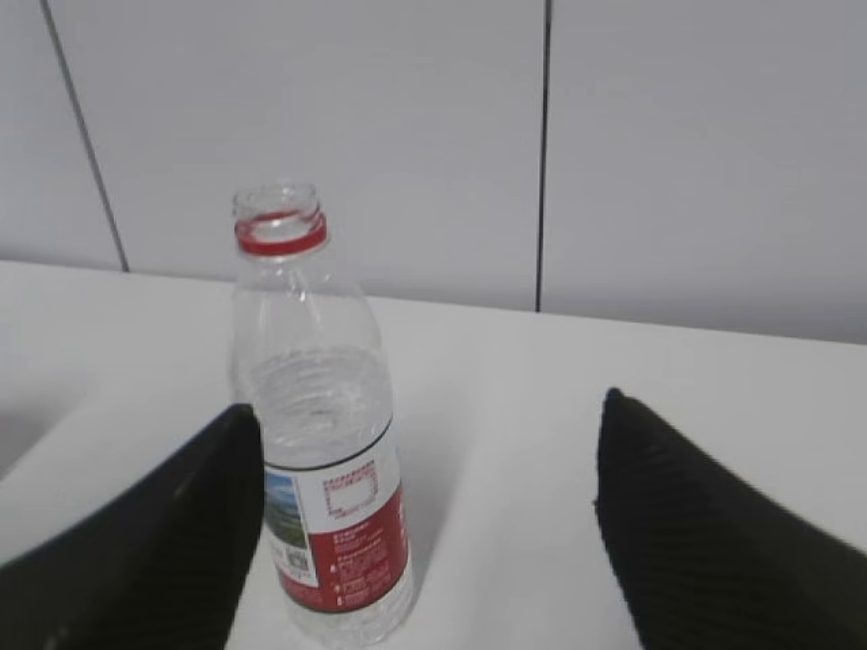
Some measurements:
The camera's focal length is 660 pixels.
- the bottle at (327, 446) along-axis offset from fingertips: 10.9 centimeters
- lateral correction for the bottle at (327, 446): Left
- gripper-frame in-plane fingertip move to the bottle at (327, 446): 3.7 centimeters to the left, 8.2 centimeters down
